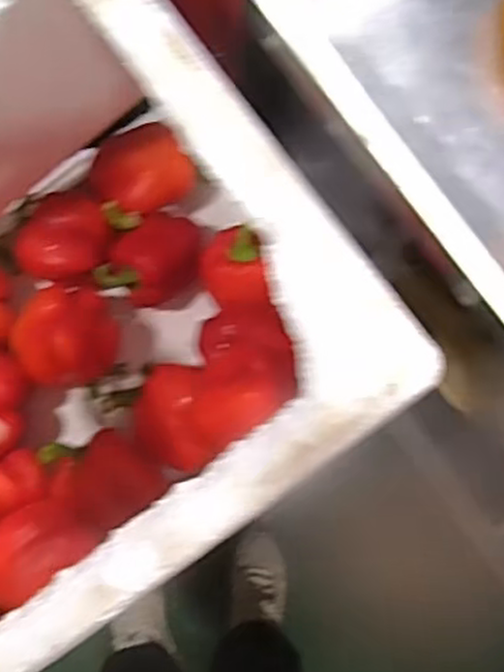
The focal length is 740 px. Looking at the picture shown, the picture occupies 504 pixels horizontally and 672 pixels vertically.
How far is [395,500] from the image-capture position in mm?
1339

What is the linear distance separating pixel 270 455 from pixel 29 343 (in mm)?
368

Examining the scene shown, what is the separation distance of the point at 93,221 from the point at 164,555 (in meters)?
0.402

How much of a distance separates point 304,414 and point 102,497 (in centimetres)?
30.9

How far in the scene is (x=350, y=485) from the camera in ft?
4.420

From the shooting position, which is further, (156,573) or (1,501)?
(1,501)

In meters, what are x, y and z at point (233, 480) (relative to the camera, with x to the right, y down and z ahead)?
(-0.010, 0.075, 0.384)

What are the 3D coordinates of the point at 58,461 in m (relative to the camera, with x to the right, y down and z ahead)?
(-0.179, 0.115, 0.671)

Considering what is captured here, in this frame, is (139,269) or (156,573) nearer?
(156,573)

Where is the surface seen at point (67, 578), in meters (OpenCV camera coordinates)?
(-0.102, 0.133, 0.401)

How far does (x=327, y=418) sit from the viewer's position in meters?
0.375

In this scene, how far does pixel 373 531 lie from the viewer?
1.342m

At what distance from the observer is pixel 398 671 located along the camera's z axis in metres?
1.326

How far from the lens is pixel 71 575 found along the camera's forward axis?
0.402 meters

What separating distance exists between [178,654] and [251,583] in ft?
0.539

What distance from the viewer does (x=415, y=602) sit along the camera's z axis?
4.358 feet

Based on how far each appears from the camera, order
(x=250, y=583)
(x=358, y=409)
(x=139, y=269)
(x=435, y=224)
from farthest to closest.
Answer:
(x=250, y=583)
(x=139, y=269)
(x=435, y=224)
(x=358, y=409)

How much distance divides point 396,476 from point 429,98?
862 millimetres

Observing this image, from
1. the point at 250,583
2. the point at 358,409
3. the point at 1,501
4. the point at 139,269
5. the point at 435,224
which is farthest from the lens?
the point at 250,583

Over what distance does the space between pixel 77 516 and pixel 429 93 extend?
17.53 inches

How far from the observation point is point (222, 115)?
15.64 inches

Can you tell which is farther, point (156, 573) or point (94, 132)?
point (94, 132)

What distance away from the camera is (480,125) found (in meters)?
0.588
